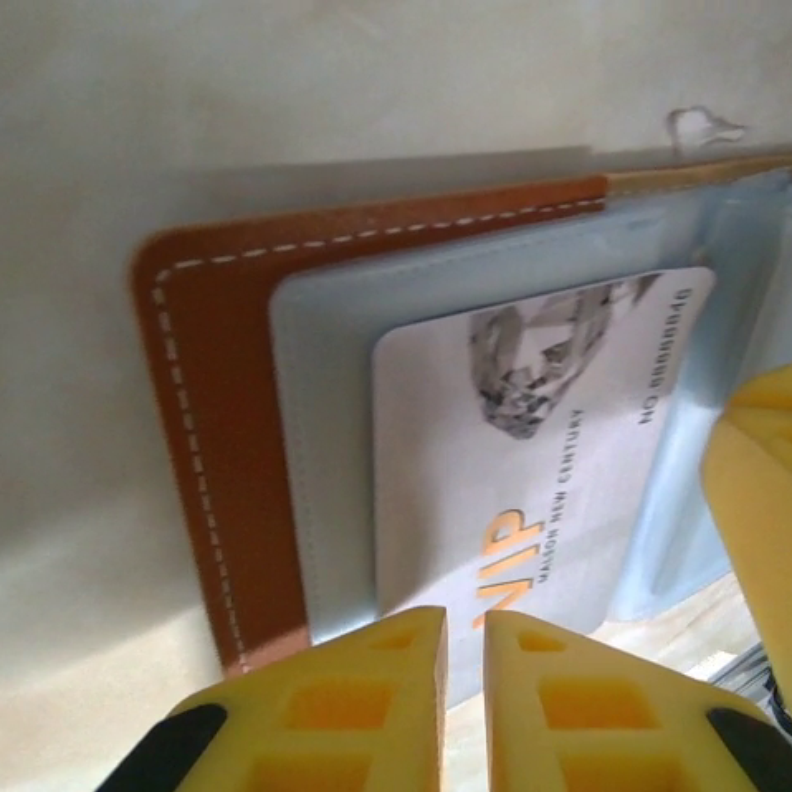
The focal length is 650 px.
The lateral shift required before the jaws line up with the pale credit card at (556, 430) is 1.3 cm right.
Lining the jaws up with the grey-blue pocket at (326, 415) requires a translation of 1.7 cm left and 3.7 cm up.
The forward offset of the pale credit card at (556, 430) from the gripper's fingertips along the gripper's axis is 1.7 cm.
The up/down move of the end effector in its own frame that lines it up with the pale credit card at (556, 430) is 2.5 cm up.
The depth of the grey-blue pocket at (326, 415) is 7.7 cm.
